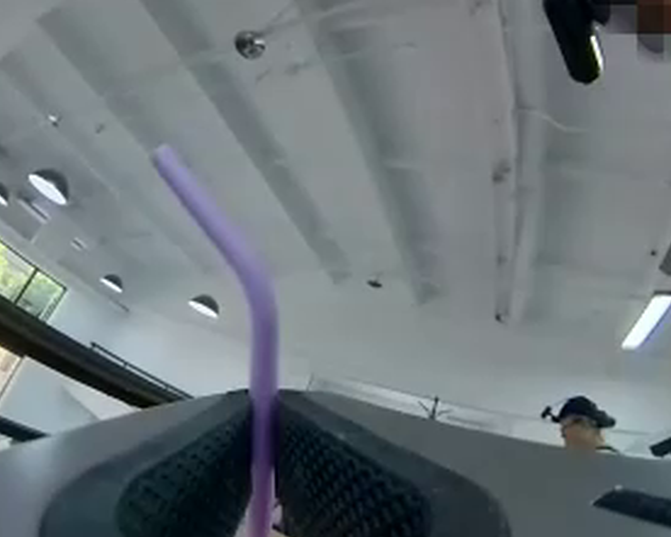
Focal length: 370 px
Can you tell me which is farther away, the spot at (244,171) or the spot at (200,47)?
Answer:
spot at (244,171)
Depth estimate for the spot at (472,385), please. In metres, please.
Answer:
5.02
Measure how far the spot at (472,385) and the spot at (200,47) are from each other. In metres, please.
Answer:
5.29
